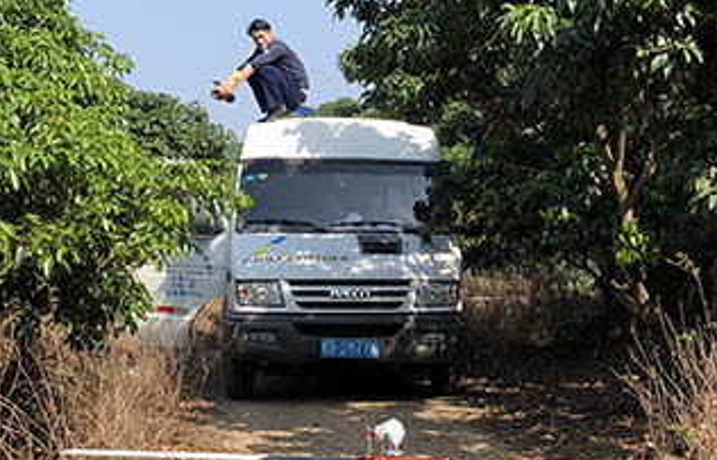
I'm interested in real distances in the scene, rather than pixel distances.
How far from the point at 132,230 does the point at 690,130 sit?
3.96 m

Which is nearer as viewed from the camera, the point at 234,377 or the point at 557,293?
the point at 234,377

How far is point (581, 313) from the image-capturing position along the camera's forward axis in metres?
13.4

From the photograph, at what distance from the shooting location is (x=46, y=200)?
7.02m

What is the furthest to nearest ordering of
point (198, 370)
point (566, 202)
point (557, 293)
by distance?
point (557, 293)
point (198, 370)
point (566, 202)

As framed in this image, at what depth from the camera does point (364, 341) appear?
10.3 m

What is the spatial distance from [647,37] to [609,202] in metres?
2.69

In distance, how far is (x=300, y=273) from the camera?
10336mm

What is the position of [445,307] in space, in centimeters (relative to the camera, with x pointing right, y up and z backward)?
(82, -73, -1058)

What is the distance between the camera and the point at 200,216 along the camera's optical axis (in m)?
8.43

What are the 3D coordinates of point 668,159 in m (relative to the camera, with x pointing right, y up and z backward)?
(2.39, 0.54, -8.80)

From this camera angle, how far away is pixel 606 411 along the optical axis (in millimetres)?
9883

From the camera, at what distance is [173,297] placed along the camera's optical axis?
37.4 feet

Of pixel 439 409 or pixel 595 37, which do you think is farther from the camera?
pixel 439 409

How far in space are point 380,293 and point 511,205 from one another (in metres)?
1.47

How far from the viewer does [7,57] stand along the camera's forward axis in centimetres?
799

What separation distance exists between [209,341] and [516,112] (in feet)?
14.3

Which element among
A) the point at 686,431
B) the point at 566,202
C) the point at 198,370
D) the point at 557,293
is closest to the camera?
the point at 686,431

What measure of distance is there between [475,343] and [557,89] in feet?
18.4

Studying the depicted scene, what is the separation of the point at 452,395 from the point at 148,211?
5.02 meters

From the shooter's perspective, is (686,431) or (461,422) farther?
(461,422)

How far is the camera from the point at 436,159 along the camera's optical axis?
37.2 feet

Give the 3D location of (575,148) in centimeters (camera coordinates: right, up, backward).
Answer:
(186, 69, -977)
